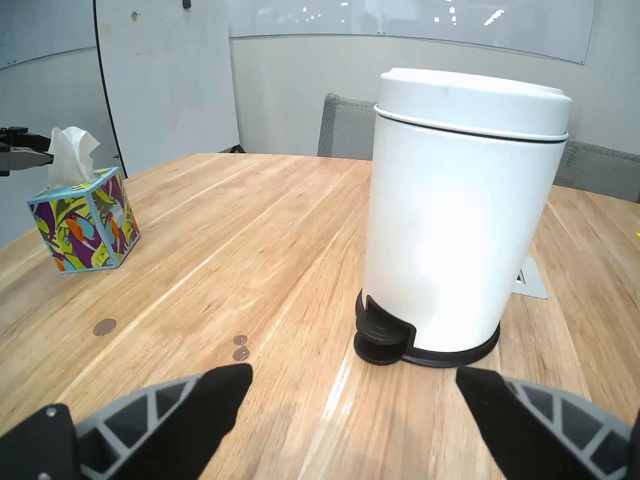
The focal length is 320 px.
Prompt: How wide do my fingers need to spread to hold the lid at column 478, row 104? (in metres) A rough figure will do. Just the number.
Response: 0.04

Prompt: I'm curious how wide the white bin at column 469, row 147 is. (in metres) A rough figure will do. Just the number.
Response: 0.15

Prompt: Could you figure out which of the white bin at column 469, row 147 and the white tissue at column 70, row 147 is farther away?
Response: white tissue

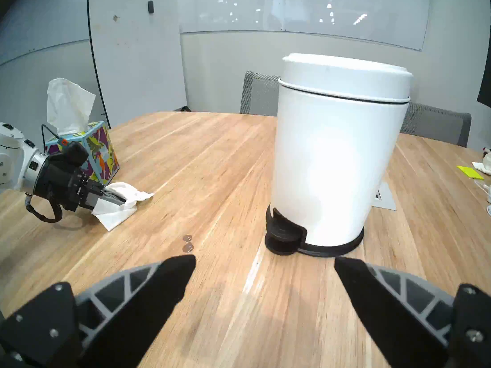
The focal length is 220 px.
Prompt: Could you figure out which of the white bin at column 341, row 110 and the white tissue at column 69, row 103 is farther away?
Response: white tissue

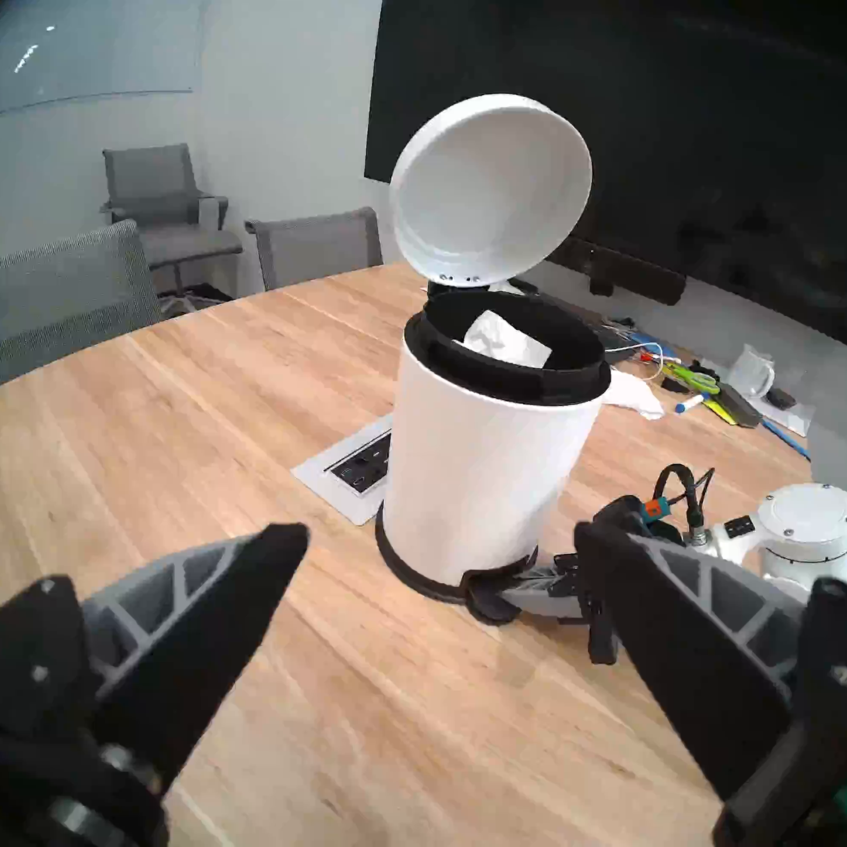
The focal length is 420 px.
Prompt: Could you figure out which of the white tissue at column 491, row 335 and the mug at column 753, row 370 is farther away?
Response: mug

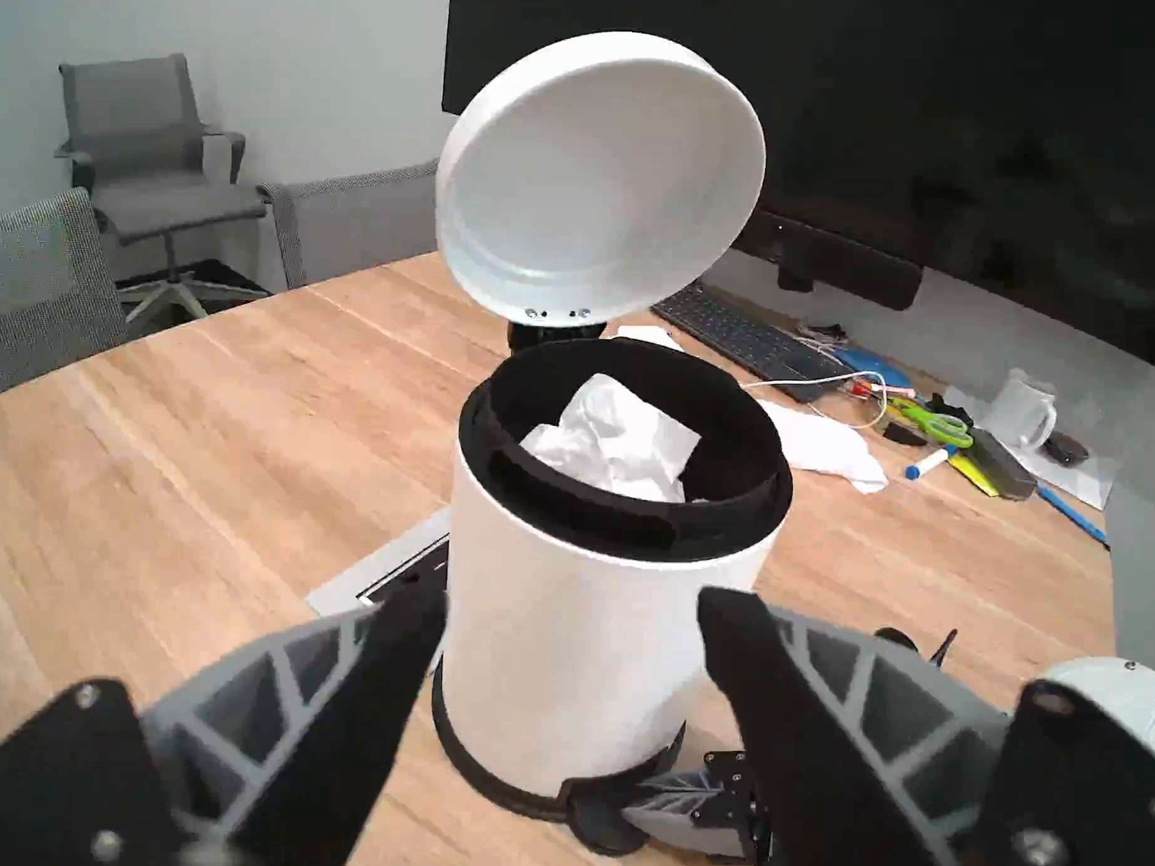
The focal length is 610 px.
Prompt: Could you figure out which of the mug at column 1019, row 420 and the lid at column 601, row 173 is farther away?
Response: mug

